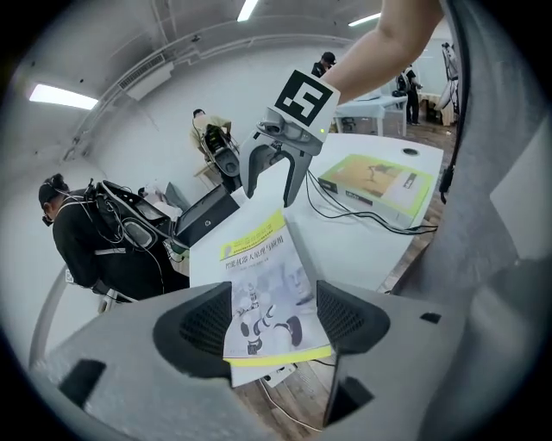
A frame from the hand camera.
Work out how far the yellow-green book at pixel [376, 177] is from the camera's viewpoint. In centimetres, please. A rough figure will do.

The camera is 25 centimetres from the yellow-green book at pixel [376, 177].

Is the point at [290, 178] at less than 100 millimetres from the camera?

no

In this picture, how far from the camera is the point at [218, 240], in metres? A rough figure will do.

About 0.38 metres.

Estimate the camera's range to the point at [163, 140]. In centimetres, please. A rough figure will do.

205 centimetres, roughly.

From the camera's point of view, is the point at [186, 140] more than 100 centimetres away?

yes

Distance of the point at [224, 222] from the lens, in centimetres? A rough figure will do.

43 centimetres from the camera.

